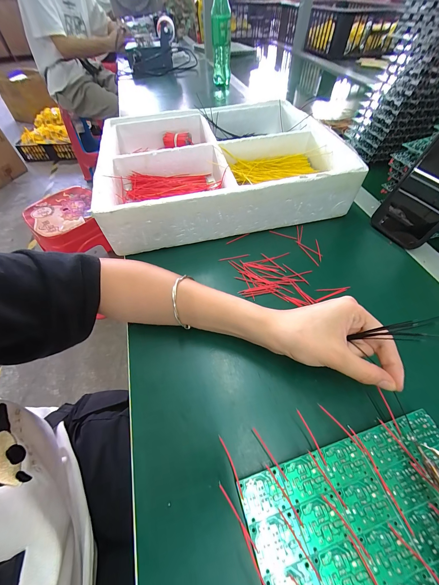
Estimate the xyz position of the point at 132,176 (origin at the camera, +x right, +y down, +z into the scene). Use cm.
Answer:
(-15.0, -19.9, 39.8)

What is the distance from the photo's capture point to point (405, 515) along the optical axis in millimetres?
166

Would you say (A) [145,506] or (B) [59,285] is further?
(B) [59,285]

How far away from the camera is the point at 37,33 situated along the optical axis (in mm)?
1667

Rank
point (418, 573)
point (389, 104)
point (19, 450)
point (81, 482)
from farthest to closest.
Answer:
1. point (389, 104)
2. point (81, 482)
3. point (19, 450)
4. point (418, 573)

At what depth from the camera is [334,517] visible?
0.167m

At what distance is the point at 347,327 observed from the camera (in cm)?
20.1

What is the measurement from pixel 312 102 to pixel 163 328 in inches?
56.60

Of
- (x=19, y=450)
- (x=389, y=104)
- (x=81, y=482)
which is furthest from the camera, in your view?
(x=389, y=104)

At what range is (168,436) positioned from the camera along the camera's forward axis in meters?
0.210

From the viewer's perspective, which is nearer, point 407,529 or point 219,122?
point 407,529

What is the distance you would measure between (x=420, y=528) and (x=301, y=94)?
1558 millimetres

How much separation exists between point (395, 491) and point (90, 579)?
30.5 centimetres

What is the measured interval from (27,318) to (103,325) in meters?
1.062

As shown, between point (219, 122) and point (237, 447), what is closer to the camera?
point (237, 447)

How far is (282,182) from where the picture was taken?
0.306m

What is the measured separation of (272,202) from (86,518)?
442 mm

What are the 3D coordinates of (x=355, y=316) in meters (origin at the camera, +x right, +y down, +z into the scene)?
(0.117, 0.021, 0.200)

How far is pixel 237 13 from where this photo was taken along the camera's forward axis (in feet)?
3.834

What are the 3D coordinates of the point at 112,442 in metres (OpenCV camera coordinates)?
(-0.139, 0.195, 0.301)

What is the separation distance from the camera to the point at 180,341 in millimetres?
261

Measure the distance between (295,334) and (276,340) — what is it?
0.057ft

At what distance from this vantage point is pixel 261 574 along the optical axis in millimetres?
152
